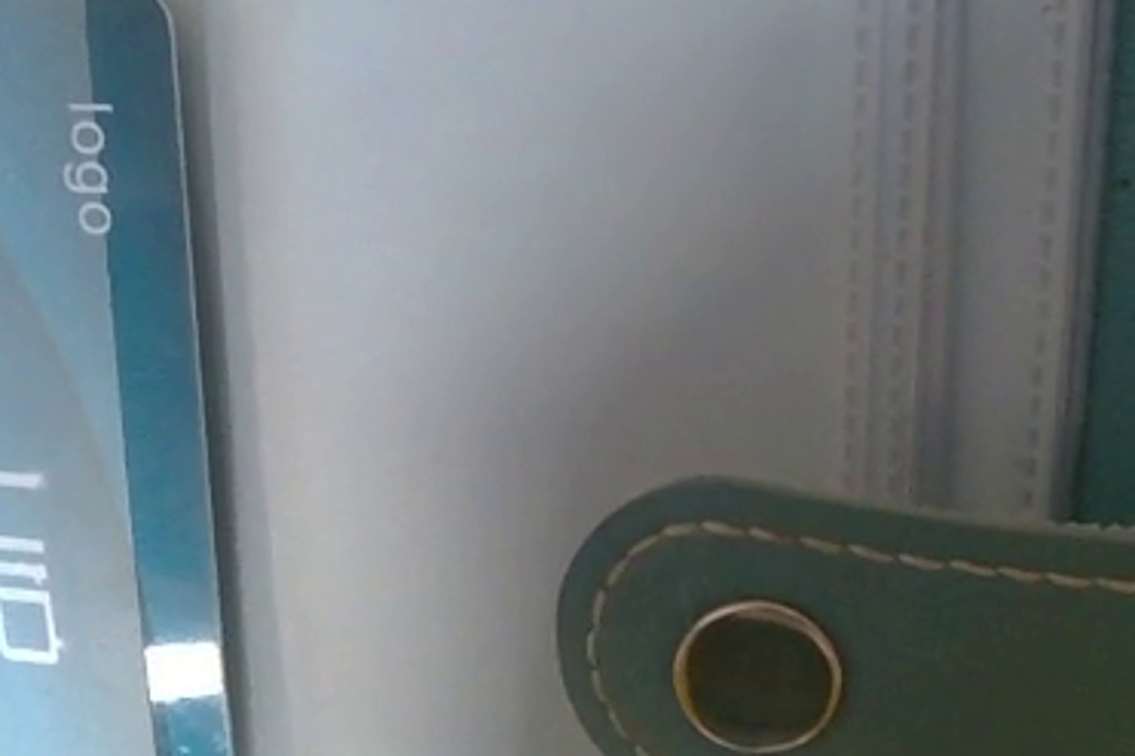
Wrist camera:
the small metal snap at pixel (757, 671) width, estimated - 0.4 in.
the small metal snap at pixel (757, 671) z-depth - 2.9 in.
